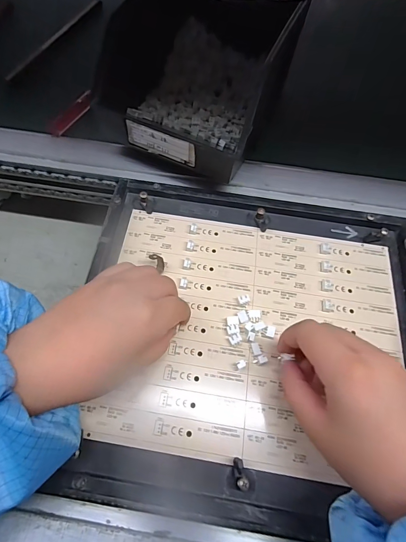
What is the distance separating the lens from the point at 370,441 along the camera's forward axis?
177 millimetres

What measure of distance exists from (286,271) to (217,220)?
0.086m

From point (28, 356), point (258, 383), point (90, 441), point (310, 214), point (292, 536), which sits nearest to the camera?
point (28, 356)

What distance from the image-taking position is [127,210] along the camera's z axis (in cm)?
32.5

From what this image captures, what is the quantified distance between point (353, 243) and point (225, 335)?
16.6cm

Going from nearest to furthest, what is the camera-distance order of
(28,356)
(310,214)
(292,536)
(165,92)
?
(28,356) → (292,536) → (310,214) → (165,92)

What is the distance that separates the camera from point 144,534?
20.7 centimetres

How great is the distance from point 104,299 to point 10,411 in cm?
8.0

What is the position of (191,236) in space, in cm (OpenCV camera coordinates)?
(-1.2, -3.5, 32.0)

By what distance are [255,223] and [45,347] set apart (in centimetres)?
22.8

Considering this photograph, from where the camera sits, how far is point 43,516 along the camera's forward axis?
0.207 m

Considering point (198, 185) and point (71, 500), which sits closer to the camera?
point (71, 500)

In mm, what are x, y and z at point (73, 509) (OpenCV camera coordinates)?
(-88, 161, 214)

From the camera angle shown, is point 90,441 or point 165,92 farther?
point 165,92

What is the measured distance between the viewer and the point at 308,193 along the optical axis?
35.1 centimetres

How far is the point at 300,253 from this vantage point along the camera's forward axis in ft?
1.055

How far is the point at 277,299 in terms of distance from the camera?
11.79 inches

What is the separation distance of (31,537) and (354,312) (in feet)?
0.975

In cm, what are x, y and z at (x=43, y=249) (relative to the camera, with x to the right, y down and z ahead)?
(-21.2, -2.9, 41.0)

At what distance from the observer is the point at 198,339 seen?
0.907 ft

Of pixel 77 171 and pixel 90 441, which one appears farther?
pixel 77 171

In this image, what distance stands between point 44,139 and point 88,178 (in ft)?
0.242

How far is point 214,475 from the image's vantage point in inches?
9.30
